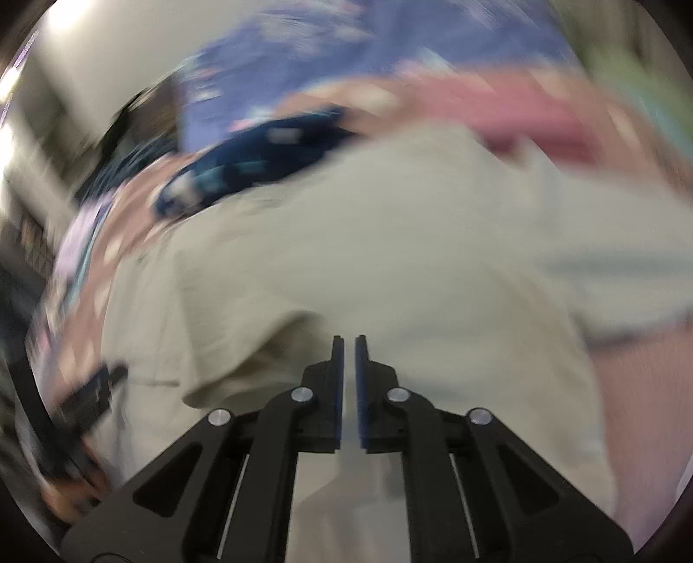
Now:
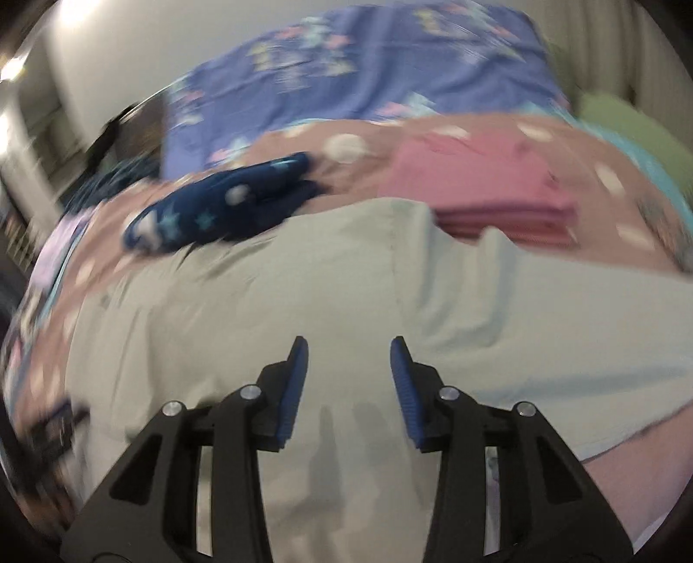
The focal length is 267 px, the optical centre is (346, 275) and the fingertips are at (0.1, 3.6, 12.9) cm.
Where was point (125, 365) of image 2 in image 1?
[170, 314]
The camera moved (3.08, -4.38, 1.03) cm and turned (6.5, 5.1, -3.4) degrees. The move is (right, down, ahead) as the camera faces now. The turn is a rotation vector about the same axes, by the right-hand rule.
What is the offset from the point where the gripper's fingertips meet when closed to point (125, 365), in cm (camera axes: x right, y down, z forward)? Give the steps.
In image 1: (170, 314)
Lens distortion: too large to triangulate
Estimated depth ≈ 18.9 cm
Right of the camera ≈ -22.4 cm
Down from the camera ≈ 9.1 cm
Offset = (right, down, depth) - fingertips = (-22.4, 9.1, 18.9) - (0.1, 3.6, 12.9) = (-22.5, 5.5, 6.0) cm
Between the fingers? no
